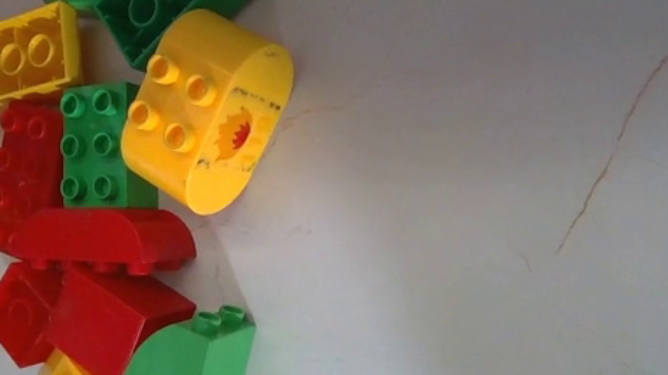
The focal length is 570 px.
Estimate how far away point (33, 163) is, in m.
0.224
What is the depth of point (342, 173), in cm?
19.9
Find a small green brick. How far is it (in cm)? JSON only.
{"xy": [188, 367], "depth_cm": 18.8}
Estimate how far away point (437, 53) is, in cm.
18.5
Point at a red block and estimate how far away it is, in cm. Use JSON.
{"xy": [16, 311], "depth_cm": 23.1}
